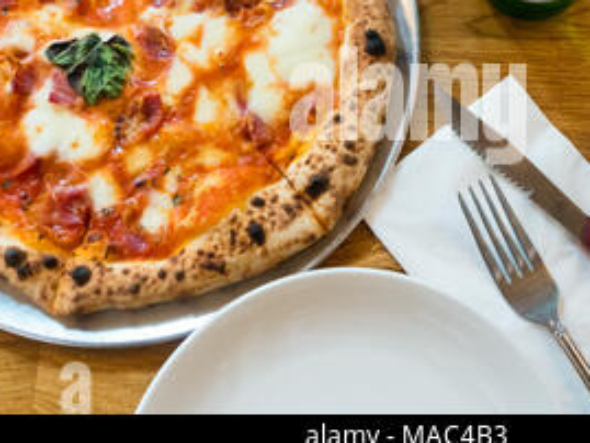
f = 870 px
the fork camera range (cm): 46.3
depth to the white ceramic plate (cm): 42.7
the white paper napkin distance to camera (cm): 46.8
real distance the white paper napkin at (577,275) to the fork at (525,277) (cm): 2.9
